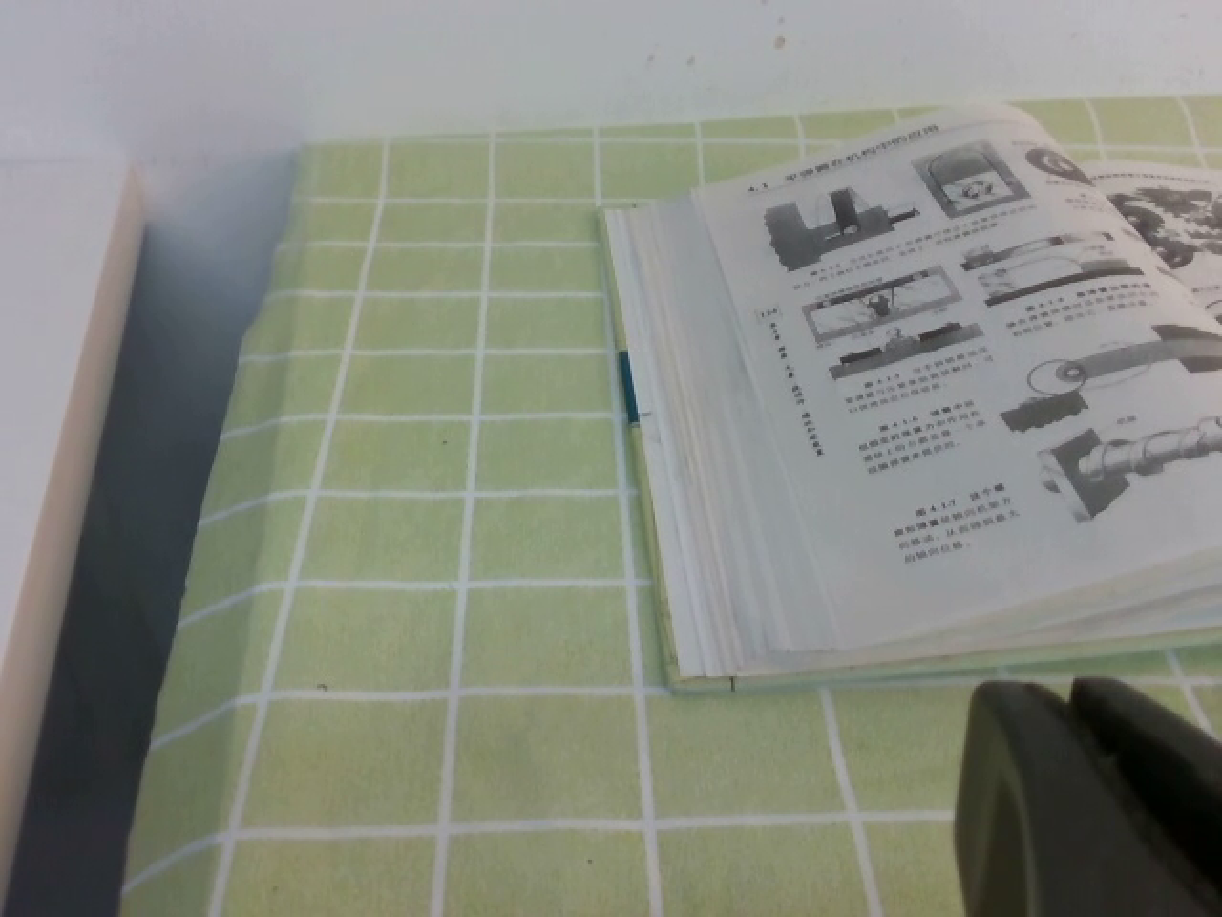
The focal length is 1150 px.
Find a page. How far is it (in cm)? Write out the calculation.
Position in the image: (982, 363)
Edges: (770, 430), (1190, 295)
Apparent size = √((1190 − 770)² + (430 − 295)²) = 441 px
Actual size ≈ 14.9 cm
Distance from the camera = focal length × actual size / apparent size = 1150 × 14.9 / 441 = 38.9 cm
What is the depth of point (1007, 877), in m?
0.097
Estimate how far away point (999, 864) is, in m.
0.099
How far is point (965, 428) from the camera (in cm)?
37.1
